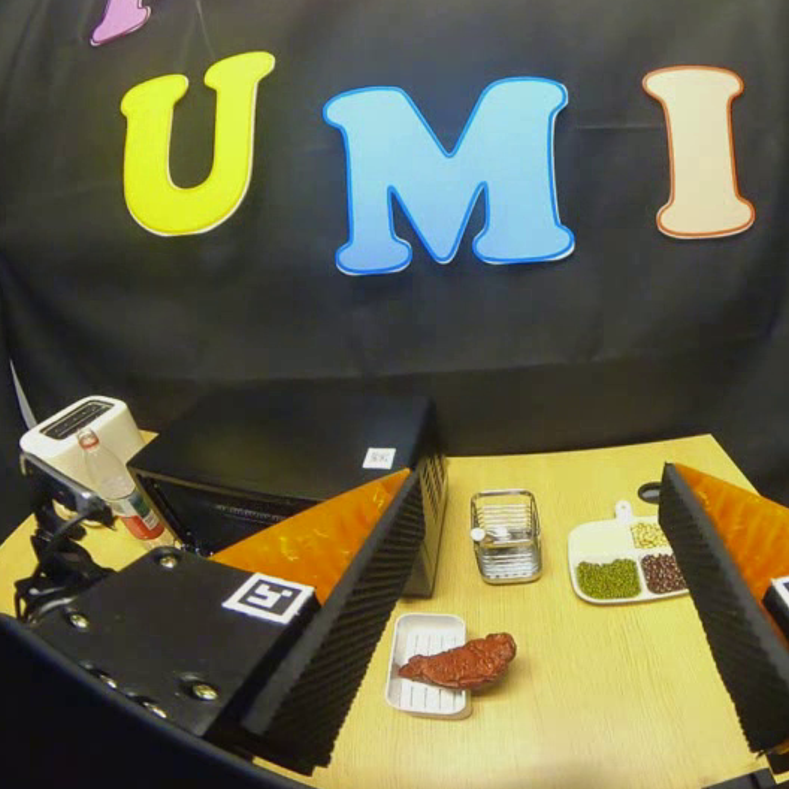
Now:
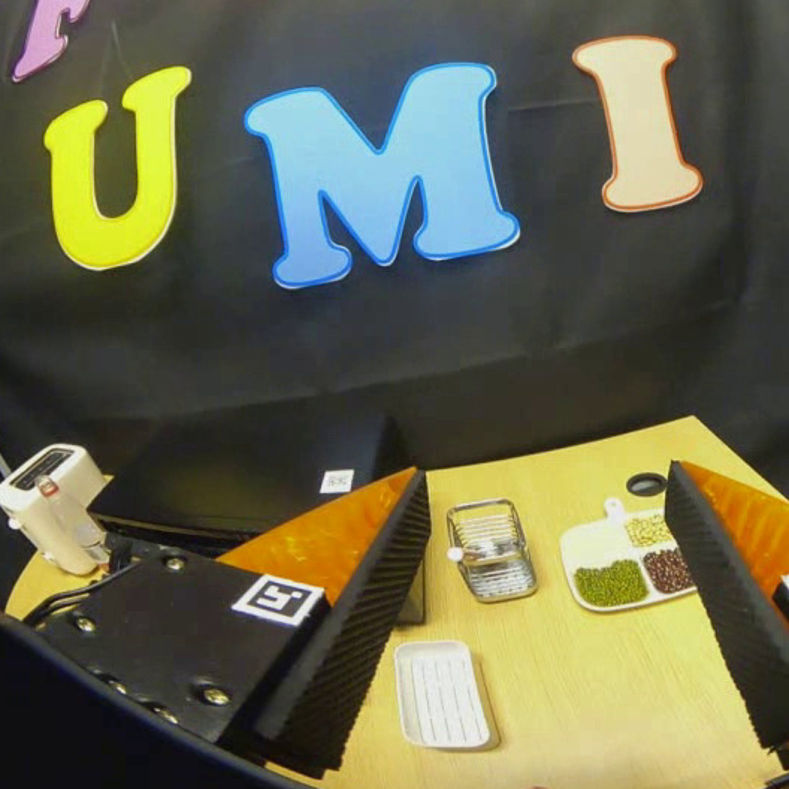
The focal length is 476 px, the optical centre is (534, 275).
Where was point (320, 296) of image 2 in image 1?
[378, 285]
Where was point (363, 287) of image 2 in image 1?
[420, 281]
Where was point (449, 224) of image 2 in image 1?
[508, 232]
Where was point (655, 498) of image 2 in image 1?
[658, 504]
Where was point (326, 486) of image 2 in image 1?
[368, 461]
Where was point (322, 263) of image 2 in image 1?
[383, 255]
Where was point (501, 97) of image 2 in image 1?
[571, 115]
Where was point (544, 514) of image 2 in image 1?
[559, 509]
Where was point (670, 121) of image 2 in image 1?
[729, 154]
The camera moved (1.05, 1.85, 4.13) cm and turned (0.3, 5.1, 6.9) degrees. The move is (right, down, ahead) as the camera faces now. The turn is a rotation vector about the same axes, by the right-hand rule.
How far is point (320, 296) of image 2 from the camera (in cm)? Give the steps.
Same point in image 1: (378, 285)
Lens distortion: too large to triangulate
Depth ≈ 58.9 cm
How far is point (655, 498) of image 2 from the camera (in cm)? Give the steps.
Same point in image 1: (658, 504)
Lens distortion: too large to triangulate
Depth ≈ 50.6 cm
